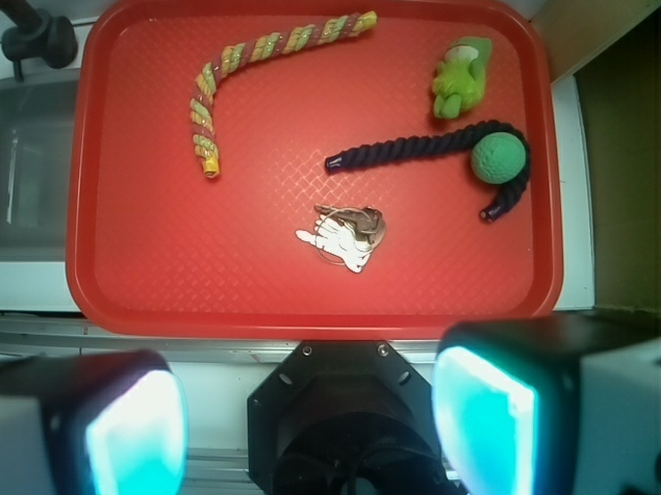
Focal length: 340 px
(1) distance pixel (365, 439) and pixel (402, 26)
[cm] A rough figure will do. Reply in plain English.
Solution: I get 33 cm.
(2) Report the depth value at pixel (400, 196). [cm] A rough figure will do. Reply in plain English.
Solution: 29 cm, roughly.
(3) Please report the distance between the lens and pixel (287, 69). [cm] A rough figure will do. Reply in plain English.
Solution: Looks like 30 cm.
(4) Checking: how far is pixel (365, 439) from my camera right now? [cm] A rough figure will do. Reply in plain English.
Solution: I'd estimate 18 cm.
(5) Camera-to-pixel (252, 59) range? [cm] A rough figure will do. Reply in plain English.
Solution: 29 cm from the camera.
